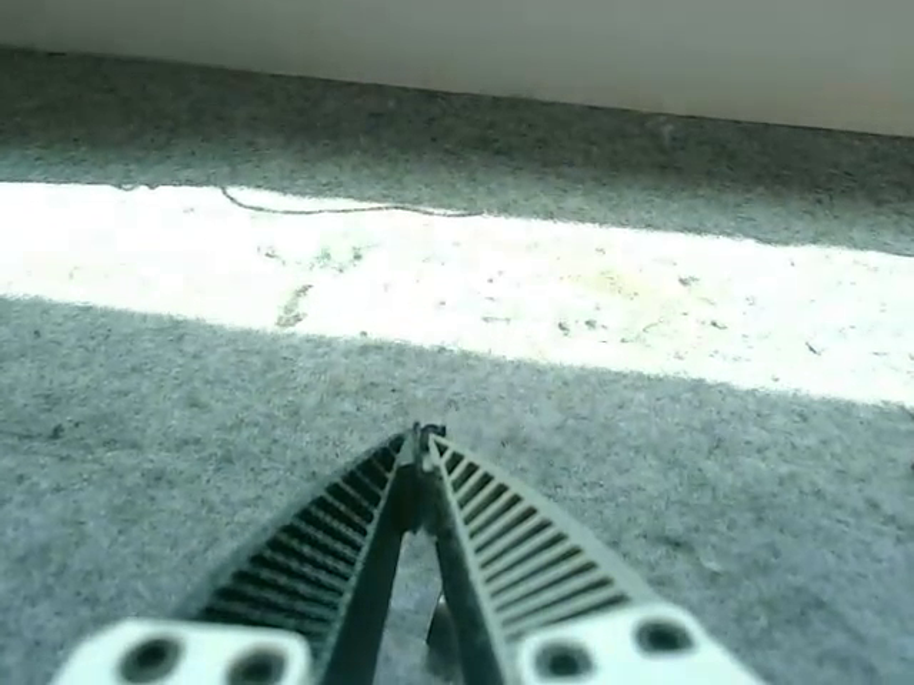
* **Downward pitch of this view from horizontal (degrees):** 47
